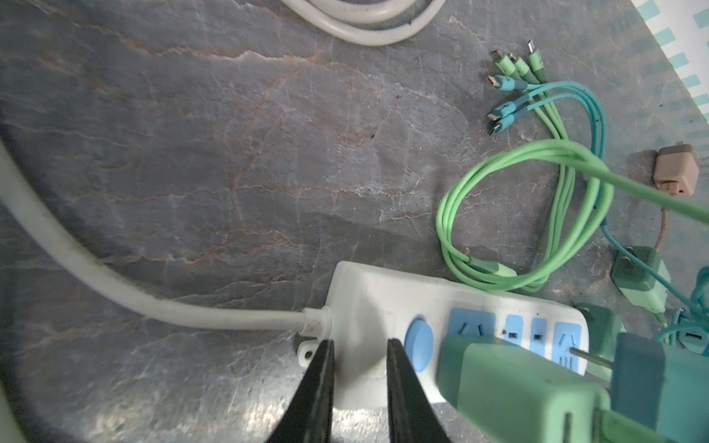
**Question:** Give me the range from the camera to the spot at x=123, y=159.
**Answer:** approx. 0.091 metres

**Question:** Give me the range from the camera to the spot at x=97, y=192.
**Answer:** approx. 0.087 metres

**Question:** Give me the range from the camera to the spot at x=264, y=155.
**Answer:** approx. 0.112 metres

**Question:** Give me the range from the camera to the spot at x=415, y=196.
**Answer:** approx. 0.148 metres

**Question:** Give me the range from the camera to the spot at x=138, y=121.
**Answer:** approx. 0.093 metres

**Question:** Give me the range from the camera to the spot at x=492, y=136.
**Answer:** approx. 0.179 metres

